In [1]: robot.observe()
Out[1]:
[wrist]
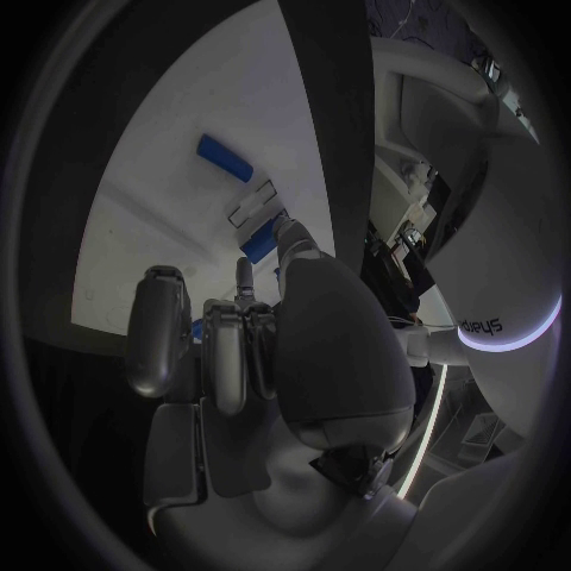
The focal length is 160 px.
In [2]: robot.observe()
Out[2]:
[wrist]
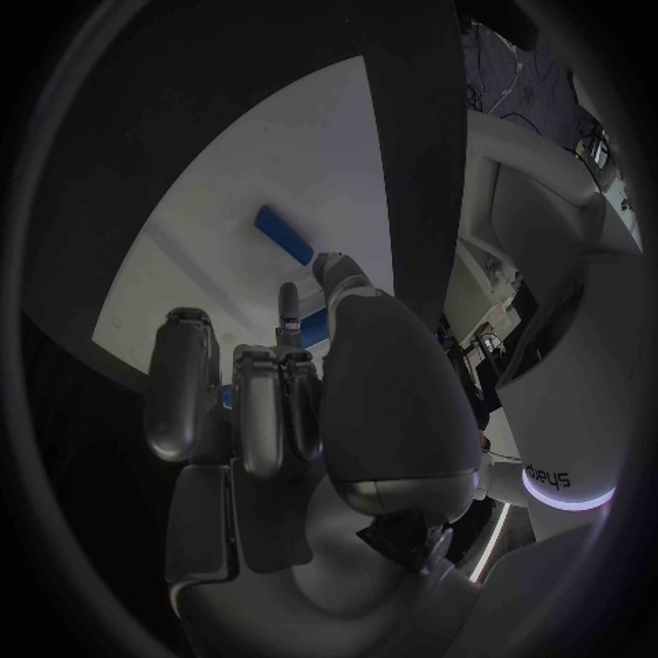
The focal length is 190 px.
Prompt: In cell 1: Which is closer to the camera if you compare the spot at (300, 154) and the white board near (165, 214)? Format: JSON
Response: {"value": "white board near (165, 214)"}

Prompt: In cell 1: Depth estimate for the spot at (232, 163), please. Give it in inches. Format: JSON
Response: {"value_in": 4.3}

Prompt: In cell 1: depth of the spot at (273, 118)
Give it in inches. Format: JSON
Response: {"value_in": 4.5}

